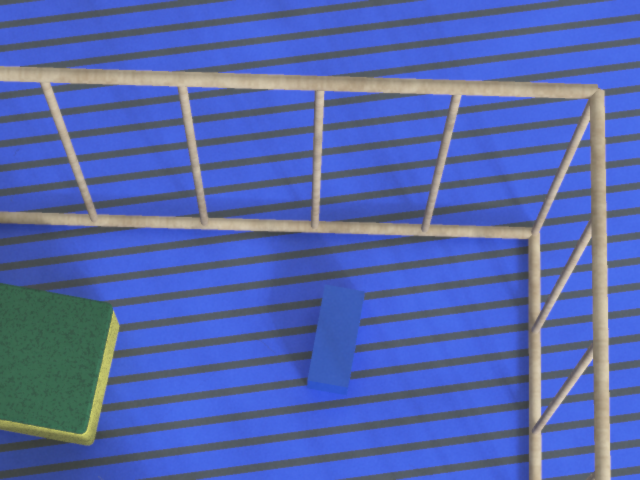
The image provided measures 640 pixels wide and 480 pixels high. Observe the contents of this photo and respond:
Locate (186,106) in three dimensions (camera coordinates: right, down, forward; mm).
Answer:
(-50, -50, 689)

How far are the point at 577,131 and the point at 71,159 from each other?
0.672 ft

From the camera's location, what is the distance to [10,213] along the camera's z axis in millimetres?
840

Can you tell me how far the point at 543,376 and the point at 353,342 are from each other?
8.8 cm

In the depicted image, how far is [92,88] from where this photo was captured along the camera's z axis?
0.864 m

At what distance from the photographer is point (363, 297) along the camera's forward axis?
0.820m

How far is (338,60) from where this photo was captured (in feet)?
2.851

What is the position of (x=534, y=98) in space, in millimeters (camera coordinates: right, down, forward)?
(100, -66, 865)

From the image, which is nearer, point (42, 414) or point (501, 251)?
point (42, 414)

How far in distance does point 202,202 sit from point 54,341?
0.087 meters

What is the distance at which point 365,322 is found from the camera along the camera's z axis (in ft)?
2.738

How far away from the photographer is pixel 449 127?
70.3cm

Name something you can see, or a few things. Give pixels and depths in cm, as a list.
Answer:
- block (335, 339): 81.4 cm

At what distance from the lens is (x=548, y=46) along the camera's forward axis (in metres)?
0.872

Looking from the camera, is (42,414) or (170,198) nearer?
(42,414)

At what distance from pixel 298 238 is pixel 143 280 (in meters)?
0.073

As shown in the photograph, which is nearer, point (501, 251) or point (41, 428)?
point (41, 428)

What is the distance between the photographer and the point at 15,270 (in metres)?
0.839
